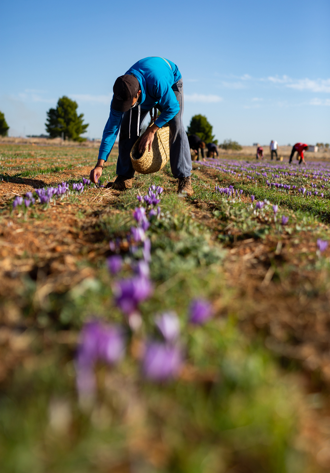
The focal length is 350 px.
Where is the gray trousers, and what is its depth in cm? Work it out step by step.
Location: (175, 140)
Endpoints: (118, 154), (184, 130)
Apparent size = sqrt((184 - 118)^2 + (154 - 130)^2) = 70 px
True size ≈ 53.8 cm
Distance from the camera = focal length * true size / apparent size = 350 * 53.8 / 70 = 269.0 cm
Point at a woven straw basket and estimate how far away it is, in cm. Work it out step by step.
Location: (155, 153)
Endpoints: (142, 173), (166, 123)
Apparent size = sqrt((166 - 142)^2 + (173 - 123)^2) = 55 px
True size ≈ 43.3 cm
Distance from the camera = focal length * true size / apparent size = 350 * 43.3 / 55 = 275.5 cm
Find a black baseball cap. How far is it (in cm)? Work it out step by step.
Location: (124, 92)
Endpoints: (118, 111), (131, 74)
Apparent size = sqrt((131 - 118)^2 + (111 - 74)^2) = 39 px
True size ≈ 24.5 cm
Distance from the camera = focal length * true size / apparent size = 350 * 24.5 / 39 = 219.9 cm
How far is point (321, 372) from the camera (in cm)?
103.8
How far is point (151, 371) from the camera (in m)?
0.92
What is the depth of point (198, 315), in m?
1.05
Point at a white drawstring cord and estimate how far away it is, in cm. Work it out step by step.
Location: (129, 125)
Endpoints: (128, 138), (131, 108)
Apparent size = sqrt((131 - 128)^2 + (138 - 108)^2) = 30 px
True size ≈ 23.0 cm
Distance from the camera = focal length * true size / apparent size = 350 * 23.0 / 30 = 268.3 cm
